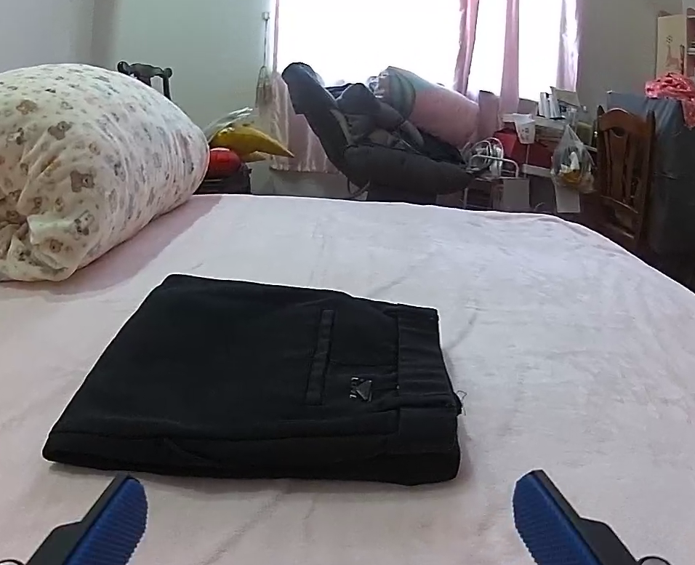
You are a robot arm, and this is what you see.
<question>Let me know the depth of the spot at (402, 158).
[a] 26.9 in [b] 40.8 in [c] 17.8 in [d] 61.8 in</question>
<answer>d</answer>
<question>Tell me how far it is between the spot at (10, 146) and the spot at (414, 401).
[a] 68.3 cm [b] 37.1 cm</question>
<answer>a</answer>
